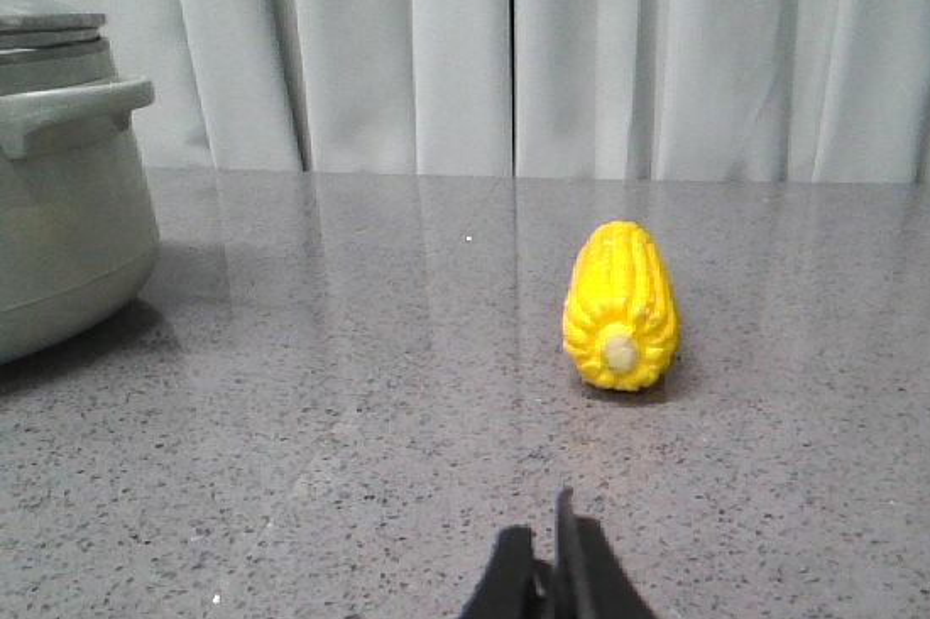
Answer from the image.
Depth aside, aligning with the pot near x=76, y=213 needs a move of 0.21 m to the left and 0.00 m up.
The distance from the fingertips to the corn is 0.23 m.
Depth-wise, along the approach, the pot lies in front of the fingers by 0.27 m.
